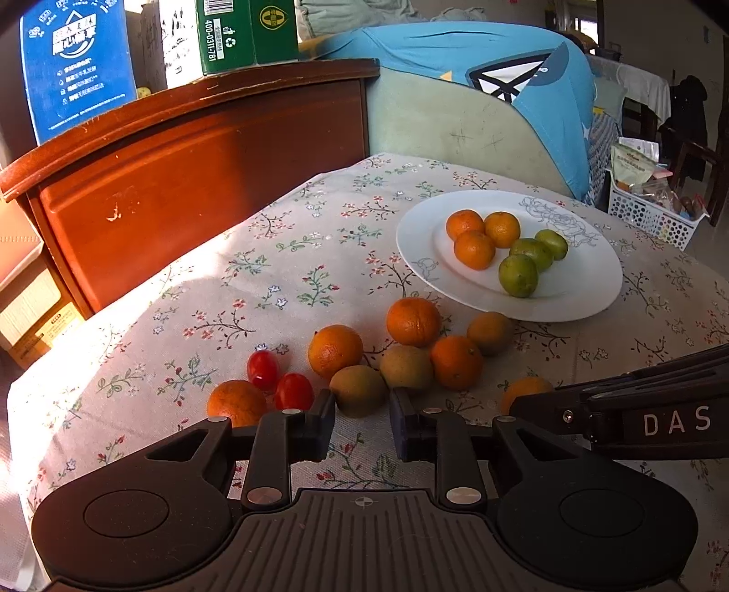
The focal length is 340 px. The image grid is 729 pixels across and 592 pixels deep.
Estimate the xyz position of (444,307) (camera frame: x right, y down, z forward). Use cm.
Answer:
(5.6, -0.5, 23.5)

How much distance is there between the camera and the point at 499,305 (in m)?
0.21

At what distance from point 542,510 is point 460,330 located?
0.564ft

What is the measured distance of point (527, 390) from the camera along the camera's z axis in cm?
14.8

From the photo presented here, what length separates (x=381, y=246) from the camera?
0.989ft

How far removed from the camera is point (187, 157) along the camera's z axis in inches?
11.14

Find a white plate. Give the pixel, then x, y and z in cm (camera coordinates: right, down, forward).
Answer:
(582,291), at (16.7, -1.8, 22.3)

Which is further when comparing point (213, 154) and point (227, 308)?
point (213, 154)

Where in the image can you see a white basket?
(651, 213)

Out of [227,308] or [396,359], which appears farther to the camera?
[227,308]

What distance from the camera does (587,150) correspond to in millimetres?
316

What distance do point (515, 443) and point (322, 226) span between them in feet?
0.97

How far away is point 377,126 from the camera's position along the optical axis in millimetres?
474

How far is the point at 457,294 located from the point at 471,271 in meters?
0.04

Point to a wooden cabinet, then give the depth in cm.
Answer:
(183, 182), 29.1 cm

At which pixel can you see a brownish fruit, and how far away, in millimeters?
(357,390), 160 millimeters

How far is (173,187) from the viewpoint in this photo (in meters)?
0.29

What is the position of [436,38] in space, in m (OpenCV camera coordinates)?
(0.093, -0.362, 0.330)

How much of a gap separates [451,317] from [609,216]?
277 millimetres

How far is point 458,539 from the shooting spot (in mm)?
45

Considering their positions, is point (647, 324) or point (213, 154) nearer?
point (647, 324)
